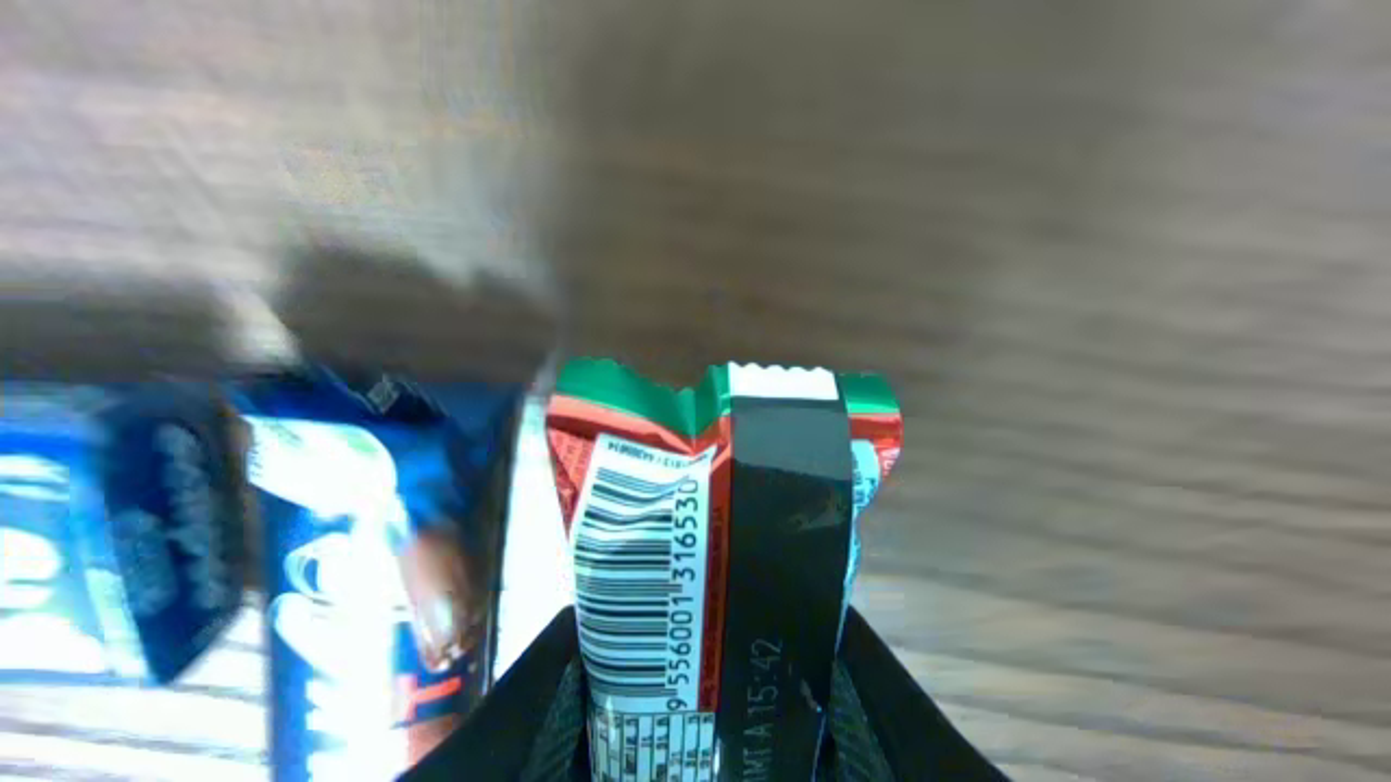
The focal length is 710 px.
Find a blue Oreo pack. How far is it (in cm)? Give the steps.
Pixel: (118, 457)
Endpoints: (121, 387), (121, 678)
Span in pixels = 678 - 387 = 291 px
True span ≈ 3.8 cm
Depth = focal length × true span / span in pixels = 710 × 3.8 / 291 = 9.3 cm
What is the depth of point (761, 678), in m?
0.078
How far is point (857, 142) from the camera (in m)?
0.096
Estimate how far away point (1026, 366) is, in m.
0.104
